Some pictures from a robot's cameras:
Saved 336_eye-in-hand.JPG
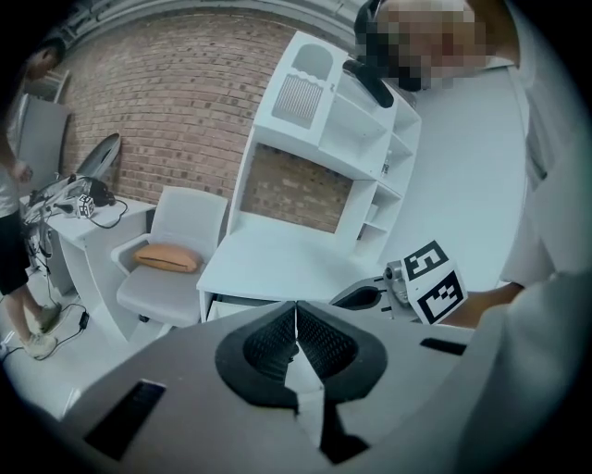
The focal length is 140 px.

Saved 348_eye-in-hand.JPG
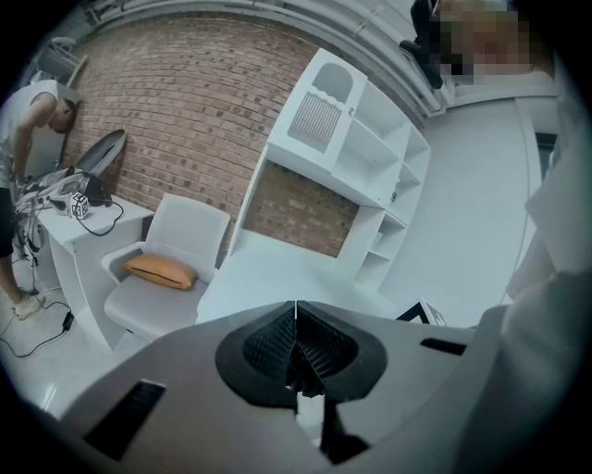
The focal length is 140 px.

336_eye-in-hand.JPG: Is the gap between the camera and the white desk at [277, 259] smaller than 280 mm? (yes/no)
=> No
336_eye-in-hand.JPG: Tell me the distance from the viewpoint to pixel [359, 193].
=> 837 mm
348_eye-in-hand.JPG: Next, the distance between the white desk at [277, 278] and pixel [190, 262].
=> 554 mm
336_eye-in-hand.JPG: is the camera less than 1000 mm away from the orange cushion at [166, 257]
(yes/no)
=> Yes
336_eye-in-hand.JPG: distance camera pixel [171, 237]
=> 697 mm
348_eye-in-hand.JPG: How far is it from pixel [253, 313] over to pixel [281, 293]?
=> 428 mm
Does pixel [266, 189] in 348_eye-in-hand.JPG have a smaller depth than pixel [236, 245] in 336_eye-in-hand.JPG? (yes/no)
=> No
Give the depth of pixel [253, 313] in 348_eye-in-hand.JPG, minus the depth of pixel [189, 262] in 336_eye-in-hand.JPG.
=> -551 mm
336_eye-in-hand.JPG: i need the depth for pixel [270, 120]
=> 477 mm
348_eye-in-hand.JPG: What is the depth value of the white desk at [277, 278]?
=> 574 mm
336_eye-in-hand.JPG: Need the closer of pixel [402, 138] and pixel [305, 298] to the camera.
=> Pixel [305, 298]
